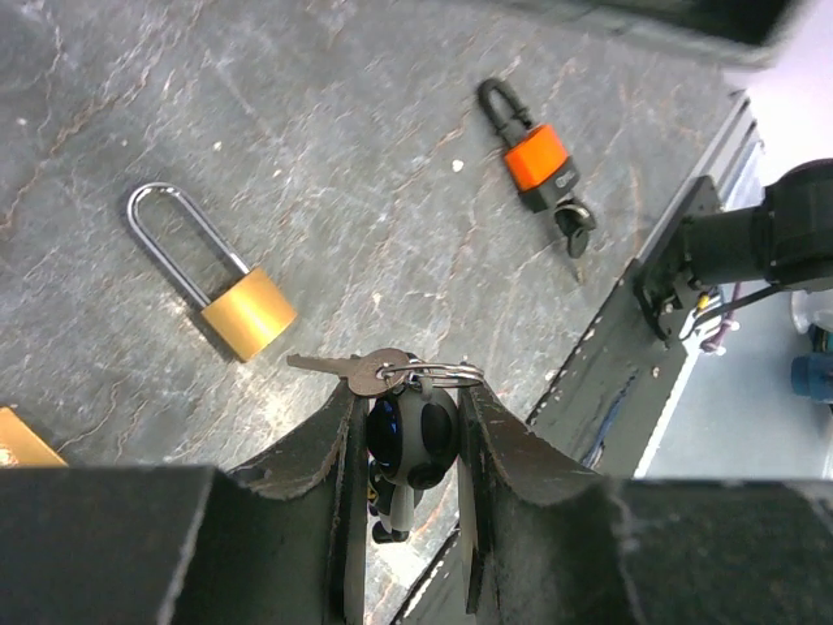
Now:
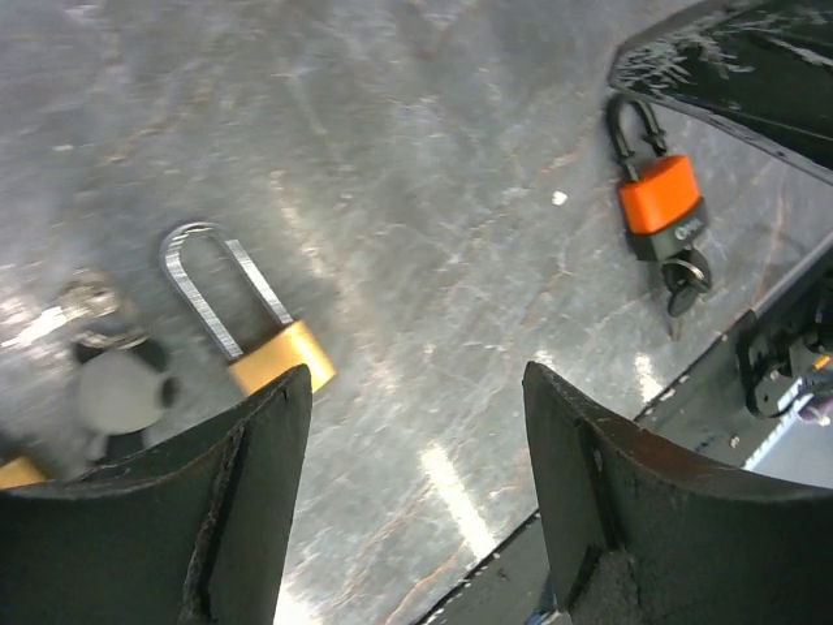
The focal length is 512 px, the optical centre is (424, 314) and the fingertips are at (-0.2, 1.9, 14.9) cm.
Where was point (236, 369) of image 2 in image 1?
[206, 317]
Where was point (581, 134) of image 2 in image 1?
[462, 114]
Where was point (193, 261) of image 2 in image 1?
[155, 221]
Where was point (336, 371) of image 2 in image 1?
[298, 319]
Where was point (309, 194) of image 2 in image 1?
[248, 163]
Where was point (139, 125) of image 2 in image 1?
[89, 103]
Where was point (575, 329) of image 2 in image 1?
[498, 277]
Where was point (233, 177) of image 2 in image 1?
[179, 148]
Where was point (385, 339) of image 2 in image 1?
[336, 290]
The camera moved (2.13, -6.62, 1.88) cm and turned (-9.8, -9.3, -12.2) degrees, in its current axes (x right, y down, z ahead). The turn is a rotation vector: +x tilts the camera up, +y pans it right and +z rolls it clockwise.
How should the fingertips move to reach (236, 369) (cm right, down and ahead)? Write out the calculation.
In image 1: (206, 317)
Lens distortion: small
With the camera's turn undone = (206, 317) rotated by (9.8, 9.3, 12.2) degrees = (308, 195)
Parallax in y = 195 − 369 = -174 px
Pixels from centre = 195 − 314 = -119 px
Depth = (focal length × move down − pixels from centre × move ahead) / parallax = (512 × (-6.62) − (-119) × 1.88) / (-174) = (-3389.44 − (-223.72)) / (-174) = -3165.72 / (-174) = 18.2 cm
Right of the camera = (x − centre x) × depth / focal length = (236 − 424) × 18.2 / 512 = -6.7 cm
Down from the camera = (y − centre y) × depth / focal length = (369 − 314) × 18.2 / 512 = 2.0 cm
Offset = (right, down, depth) − fingertips = (-6.7, 2.0, 18.2) − (-0.2, 1.9, 14.9) = (-6.5, 0.1, 3.3) cm
Would the fingertips close on that exact spot? no
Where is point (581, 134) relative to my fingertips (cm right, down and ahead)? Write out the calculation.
In image 1: (462, 114)
Lens distortion: small
With the camera's turn undone = (462, 114) rotated by (9.8, 9.3, 12.2) degrees = (611, 20)
Parallax in y = 20 − 134 = -114 px
Pixels from centre = 20 − 314 = -294 px
Depth = (focal length × move down − pixels from centre × move ahead) / parallax = (512 × (-6.62) − (-294) × 1.88) / (-114) = (-3389.44 − (-552.72)) / (-114) = -2836.72 / (-114) = 24.9 cm
Right of the camera = (x − centre x) × depth / focal length = (581 − 424) × 24.9 / 512 = 7.6 cm
Down from the camera = (y − centre y) × depth / focal length = (134 − 314) × 24.9 / 512 = -8.8 cm
Offset = (right, down, depth) − fingertips = (7.6, -8.8, 24.9) − (-0.2, 1.9, 14.9) = (7.8, -10.7, 10.0) cm
Would the fingertips close on that exact spot? no
